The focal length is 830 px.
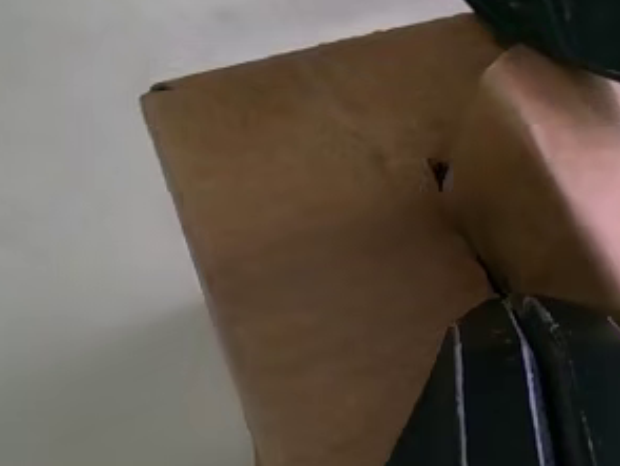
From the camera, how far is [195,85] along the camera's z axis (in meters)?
0.130

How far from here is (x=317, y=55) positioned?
13.2 centimetres

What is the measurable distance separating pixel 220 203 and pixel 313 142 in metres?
0.017

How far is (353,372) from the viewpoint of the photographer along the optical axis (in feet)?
0.327

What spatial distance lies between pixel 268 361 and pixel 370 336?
0.013m

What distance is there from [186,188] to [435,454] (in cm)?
6.6

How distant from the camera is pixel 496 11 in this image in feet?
0.381

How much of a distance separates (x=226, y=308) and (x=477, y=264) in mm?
34

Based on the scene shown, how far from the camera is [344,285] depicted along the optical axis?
0.359ft

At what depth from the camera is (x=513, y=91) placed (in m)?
0.107

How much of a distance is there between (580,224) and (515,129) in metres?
0.016

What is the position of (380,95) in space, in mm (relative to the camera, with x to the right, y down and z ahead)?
(11, -21, 128)

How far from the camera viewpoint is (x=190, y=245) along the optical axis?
0.116 meters

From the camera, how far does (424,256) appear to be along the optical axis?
113mm

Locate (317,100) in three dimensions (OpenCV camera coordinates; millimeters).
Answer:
(2, -20, 128)

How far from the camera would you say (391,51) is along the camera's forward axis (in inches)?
5.21

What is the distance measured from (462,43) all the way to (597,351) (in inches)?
2.74

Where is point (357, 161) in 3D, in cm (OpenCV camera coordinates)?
(0.7, -1.0, 12.3)
